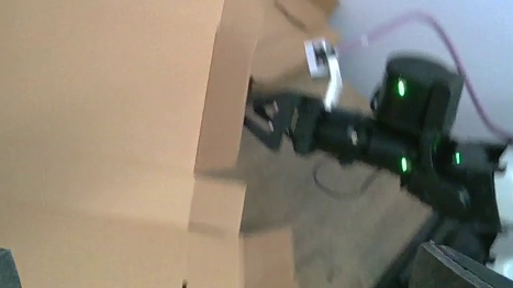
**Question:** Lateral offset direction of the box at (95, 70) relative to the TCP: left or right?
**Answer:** left

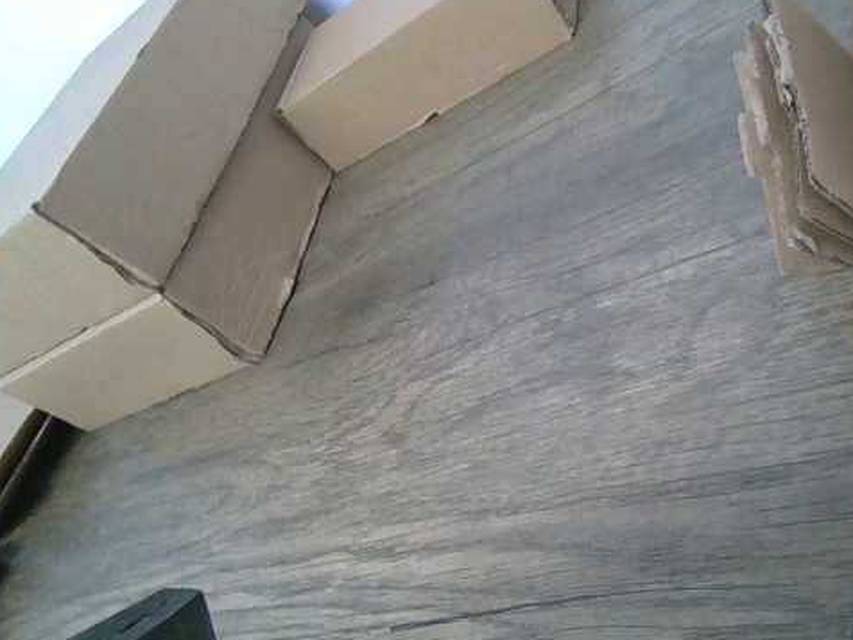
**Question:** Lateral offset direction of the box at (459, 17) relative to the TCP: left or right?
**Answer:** left

